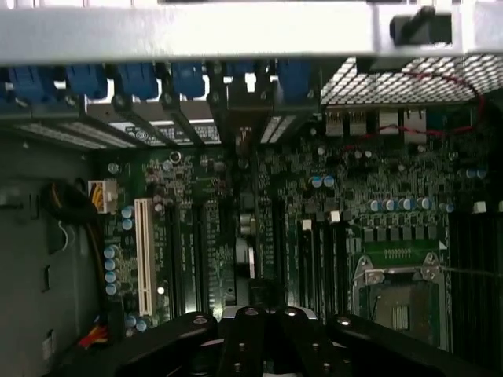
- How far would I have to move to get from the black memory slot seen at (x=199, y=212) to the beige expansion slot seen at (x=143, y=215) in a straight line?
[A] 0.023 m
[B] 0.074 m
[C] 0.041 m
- [C] 0.041 m
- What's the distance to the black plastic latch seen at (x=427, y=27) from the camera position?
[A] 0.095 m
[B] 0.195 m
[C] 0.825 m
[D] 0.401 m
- [A] 0.095 m
